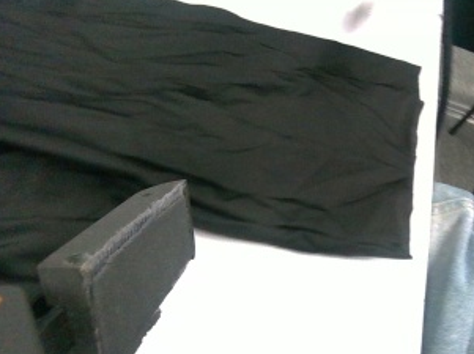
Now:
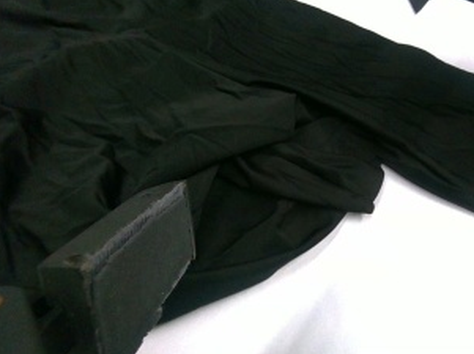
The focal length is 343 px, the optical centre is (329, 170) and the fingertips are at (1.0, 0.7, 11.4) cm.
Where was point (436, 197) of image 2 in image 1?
[216, 236]
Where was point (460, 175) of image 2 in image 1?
[250, 194]
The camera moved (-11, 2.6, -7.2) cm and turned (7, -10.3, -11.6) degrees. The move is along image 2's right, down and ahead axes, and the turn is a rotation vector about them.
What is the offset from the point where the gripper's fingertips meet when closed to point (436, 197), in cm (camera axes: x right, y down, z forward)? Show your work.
In image 1: (216, 236)
Lens distortion: small
Without the rotation = (216, 236) rotated by (-7, 10.3, 11.6) degrees = (264, 259)
Parallax in x = 264 - 436 = -172 px
Pixels from centre = 264 - 329 = -65 px
Depth = (focal length * move right - pixels from centre * move ahead) / parallax = (343 * (-11) - (-65) * (-7.2)) / (-172) = (-3773 - 468) / (-172) = -4241 / (-172) = 24.7 cm
Right of the camera = (x - centre x) * depth / focal length = (436 - 329) * 24.7 / 343 = 7.7 cm
Down from the camera = (y - centre y) * depth / focal length = (197 - 170) * 24.7 / 343 = 1.9 cm
Offset = (right, down, depth) - fingertips = (7.7, 1.9, 24.7) - (1.0, 0.7, 11.4) = (6.7, 1.2, 13.3) cm
Between the fingers? no
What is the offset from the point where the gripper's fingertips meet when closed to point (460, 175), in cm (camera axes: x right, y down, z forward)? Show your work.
In image 1: (250, 194)
Lens distortion: small
Without the rotation = (250, 194) rotated by (-7, 10.3, 11.6) degrees = (305, 225)
Parallax in x = 305 - 460 = -155 px
Pixels from centre = 305 - 329 = -24 px
Depth = (focal length * move right - pixels from centre * move ahead) / parallax = (343 * (-11) - (-24) * (-7.2)) / (-155) = (-3773 - 172.8) / (-155) = -3945.8 / (-155) = 25.5 cm
Right of the camera = (x - centre x) * depth / focal length = (460 - 329) * 25.5 / 343 = 9.7 cm
Down from the camera = (y - centre y) * depth / focal length = (175 - 170) * 25.5 / 343 = 0.4 cm
Offset = (right, down, depth) - fingertips = (9.7, 0.4, 25.5) - (1.0, 0.7, 11.4) = (8.7, -0.3, 14.1) cm
Between the fingers? no
